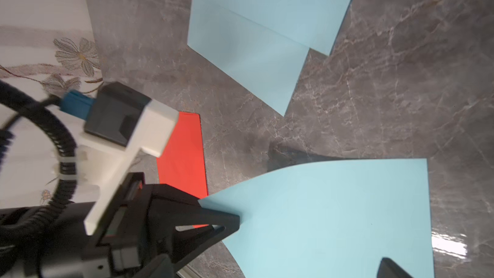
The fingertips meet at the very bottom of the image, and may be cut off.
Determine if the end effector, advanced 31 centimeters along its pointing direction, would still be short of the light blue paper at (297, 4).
Nope.
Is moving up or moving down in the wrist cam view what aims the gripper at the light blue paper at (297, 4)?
Up.
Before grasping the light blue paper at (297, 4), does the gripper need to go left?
Nope.
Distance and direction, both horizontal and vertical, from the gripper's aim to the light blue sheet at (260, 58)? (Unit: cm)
Left by 1.3 centimeters and up by 7.5 centimeters.
